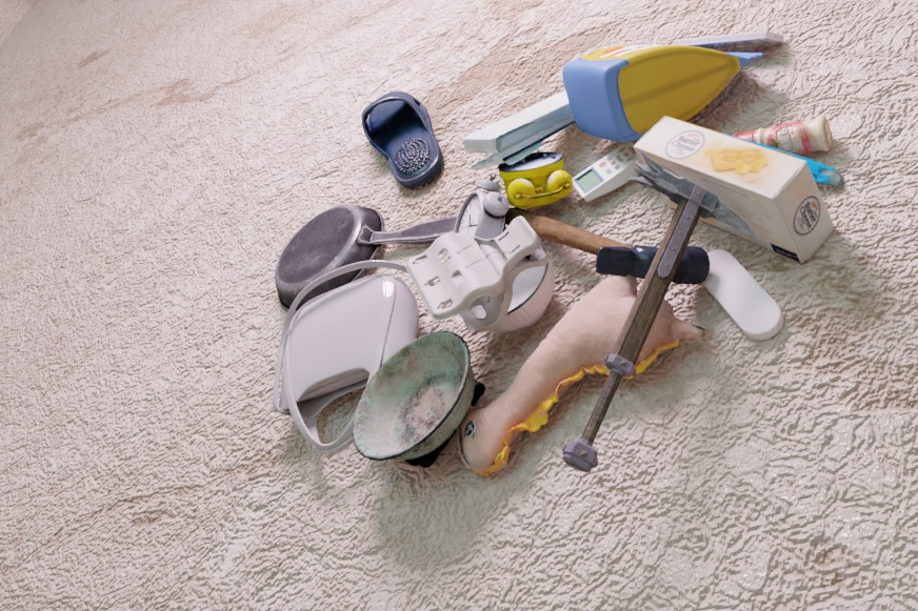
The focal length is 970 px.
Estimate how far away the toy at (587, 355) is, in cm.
97.7
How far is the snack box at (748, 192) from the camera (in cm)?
102.8
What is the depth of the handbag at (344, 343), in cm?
113.3
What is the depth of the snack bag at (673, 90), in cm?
119.7
